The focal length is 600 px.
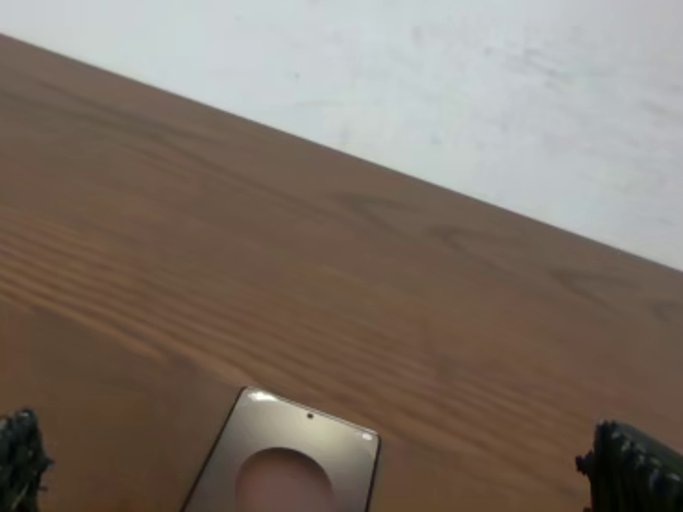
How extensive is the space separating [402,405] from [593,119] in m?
0.37

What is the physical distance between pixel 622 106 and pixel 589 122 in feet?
0.10

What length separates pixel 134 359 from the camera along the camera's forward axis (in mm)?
314

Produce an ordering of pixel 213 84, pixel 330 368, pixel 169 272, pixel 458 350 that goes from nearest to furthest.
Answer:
pixel 330 368, pixel 169 272, pixel 458 350, pixel 213 84

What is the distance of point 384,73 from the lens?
1.857ft

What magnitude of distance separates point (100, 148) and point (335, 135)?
230mm

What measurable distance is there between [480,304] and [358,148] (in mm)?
227

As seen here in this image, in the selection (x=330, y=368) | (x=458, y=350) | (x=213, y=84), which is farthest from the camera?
(x=213, y=84)

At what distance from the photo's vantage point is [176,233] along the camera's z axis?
1.361 feet

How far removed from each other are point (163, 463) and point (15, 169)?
10.29 inches

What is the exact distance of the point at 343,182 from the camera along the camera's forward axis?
55.7 centimetres

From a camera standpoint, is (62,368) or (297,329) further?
(297,329)

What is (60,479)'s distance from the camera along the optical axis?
0.819ft

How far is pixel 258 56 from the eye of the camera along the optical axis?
574mm

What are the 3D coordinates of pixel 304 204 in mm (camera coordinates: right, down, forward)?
(-31, -44, 503)

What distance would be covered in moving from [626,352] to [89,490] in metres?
0.39

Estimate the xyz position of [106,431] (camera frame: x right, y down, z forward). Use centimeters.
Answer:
(-10.8, 8.1, 27.5)

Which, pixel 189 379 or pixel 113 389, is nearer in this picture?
pixel 113 389

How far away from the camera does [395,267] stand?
18.28 inches

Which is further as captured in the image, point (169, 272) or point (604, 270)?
point (604, 270)

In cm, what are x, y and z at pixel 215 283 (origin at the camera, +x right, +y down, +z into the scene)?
(-8.1, 1.8, 38.4)

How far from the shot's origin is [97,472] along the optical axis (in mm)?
257

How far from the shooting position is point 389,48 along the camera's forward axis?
1.818 ft
